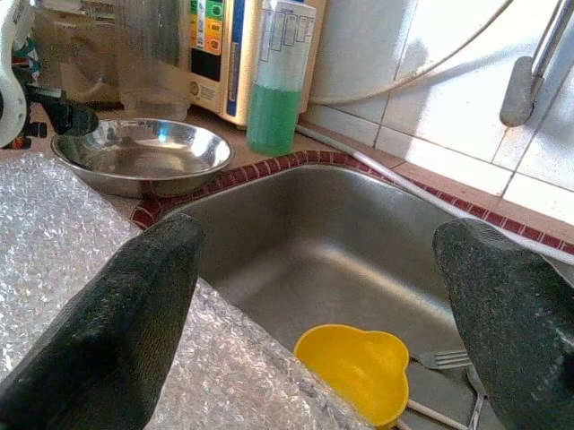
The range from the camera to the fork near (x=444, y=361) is 39.8 centimetres.
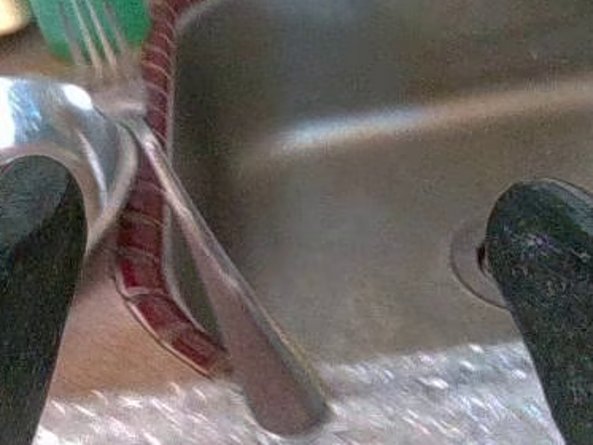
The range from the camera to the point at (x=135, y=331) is 20.2 centimetres.
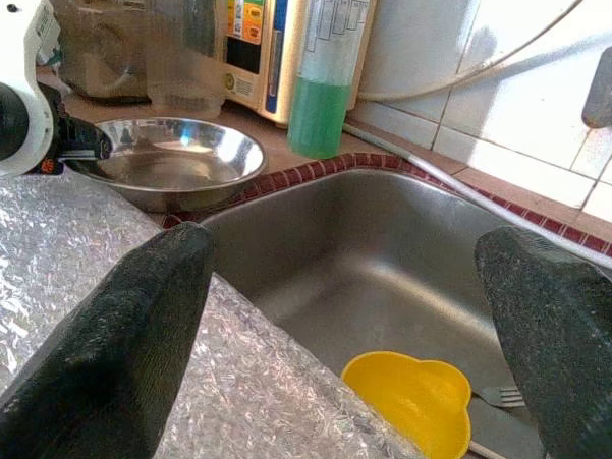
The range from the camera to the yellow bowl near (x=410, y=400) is 35.1 centimetres.
